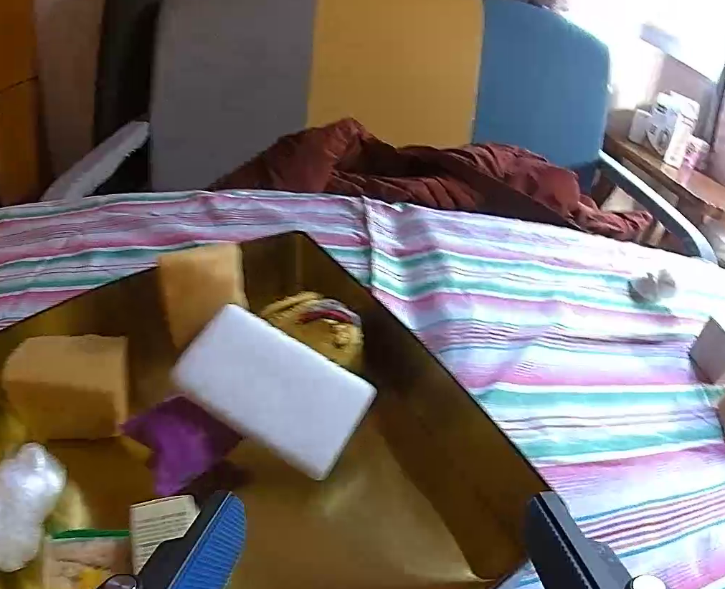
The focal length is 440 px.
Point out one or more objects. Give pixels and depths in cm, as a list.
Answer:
- desk [536, 332]: 35.4 cm

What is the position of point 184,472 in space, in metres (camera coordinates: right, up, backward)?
(-0.092, -0.087, -0.199)

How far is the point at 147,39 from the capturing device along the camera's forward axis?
0.891 meters

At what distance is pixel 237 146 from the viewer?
3.202ft

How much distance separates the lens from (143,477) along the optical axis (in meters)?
0.216

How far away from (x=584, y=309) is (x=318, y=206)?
310 millimetres

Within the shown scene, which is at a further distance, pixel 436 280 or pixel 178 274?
pixel 436 280

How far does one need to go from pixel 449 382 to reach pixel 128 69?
1.138m

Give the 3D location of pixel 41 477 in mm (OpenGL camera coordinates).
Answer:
(-176, -88, -177)

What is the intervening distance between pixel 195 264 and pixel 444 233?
0.286 m

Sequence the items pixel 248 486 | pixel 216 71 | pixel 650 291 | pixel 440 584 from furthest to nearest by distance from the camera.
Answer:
pixel 216 71
pixel 650 291
pixel 248 486
pixel 440 584

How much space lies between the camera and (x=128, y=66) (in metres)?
0.908

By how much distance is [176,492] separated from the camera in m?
0.195

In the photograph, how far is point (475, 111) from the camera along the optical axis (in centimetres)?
97.0

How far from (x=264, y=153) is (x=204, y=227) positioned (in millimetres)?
244

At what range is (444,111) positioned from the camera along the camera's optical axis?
96.6 centimetres

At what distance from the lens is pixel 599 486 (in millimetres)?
231

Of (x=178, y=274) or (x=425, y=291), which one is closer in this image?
(x=178, y=274)
